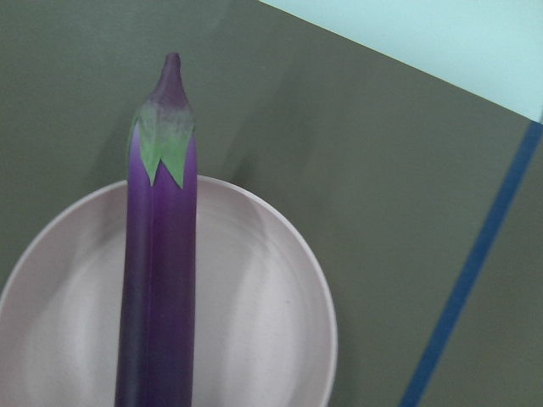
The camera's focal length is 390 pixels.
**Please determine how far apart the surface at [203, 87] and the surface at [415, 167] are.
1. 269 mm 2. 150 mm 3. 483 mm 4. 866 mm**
2.

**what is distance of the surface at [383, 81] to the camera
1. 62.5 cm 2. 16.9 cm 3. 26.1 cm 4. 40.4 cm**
3.

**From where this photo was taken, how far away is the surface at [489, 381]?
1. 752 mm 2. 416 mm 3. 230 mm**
3.

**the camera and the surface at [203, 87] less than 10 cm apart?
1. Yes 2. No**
2.

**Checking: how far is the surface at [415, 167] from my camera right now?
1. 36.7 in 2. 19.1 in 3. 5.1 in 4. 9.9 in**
4.

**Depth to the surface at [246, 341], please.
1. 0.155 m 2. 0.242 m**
2.

